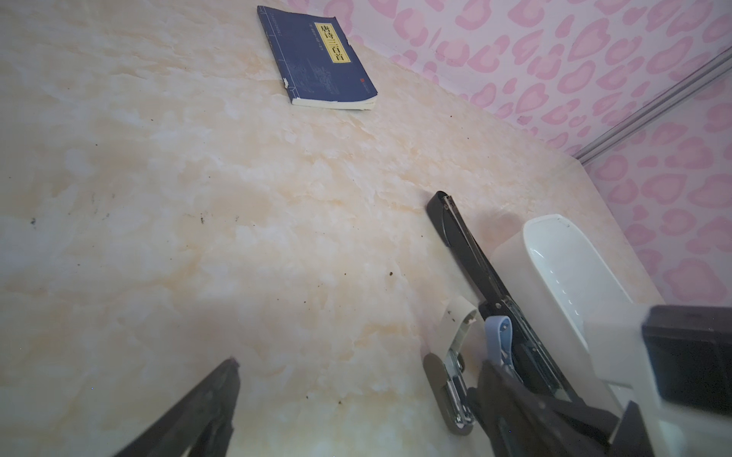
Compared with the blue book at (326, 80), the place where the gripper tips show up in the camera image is lower.
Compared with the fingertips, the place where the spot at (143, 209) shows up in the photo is higher.
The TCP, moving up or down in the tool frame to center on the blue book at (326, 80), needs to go 10.0 cm up.
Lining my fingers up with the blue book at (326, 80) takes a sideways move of 3.7 cm to the left.
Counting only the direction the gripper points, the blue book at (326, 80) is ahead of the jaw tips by 35.3 cm.
